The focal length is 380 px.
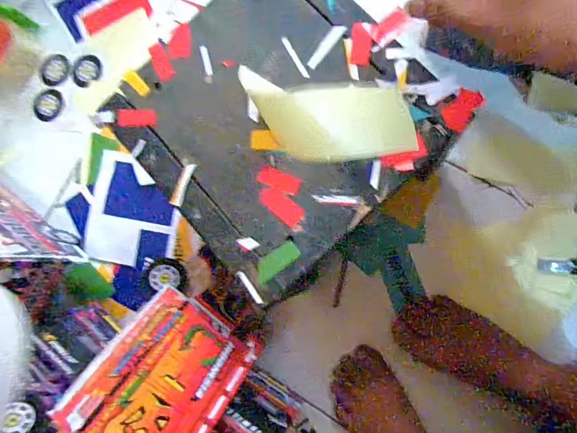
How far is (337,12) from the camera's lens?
0.374 metres

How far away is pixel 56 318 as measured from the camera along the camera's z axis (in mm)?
518

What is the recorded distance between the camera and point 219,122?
39.6 centimetres

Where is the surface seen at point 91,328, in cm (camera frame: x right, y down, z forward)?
(-26.7, 15.3, 55.2)

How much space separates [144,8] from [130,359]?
1.831ft

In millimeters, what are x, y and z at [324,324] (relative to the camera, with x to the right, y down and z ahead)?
(54, 158, 557)

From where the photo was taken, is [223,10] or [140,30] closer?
[223,10]

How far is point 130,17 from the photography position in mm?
661

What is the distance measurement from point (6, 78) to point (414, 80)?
0.670m

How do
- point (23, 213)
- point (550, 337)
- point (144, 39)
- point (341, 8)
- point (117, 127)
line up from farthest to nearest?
point (144, 39) → point (23, 213) → point (550, 337) → point (117, 127) → point (341, 8)

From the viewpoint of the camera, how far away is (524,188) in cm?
49.9

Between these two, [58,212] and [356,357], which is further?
[58,212]

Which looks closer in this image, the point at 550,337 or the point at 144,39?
the point at 550,337

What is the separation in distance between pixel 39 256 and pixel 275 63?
384 mm

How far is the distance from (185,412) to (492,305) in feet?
1.326

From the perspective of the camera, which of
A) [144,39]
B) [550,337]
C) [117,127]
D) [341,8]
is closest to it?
[341,8]

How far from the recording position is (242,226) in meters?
0.380

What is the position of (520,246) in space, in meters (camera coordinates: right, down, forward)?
(0.325, 0.041, 0.504)

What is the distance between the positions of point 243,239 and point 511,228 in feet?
1.247

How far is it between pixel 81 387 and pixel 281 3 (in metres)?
0.422

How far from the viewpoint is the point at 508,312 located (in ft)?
1.626

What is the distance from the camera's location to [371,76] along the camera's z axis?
35.9 centimetres

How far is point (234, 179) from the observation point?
0.386m
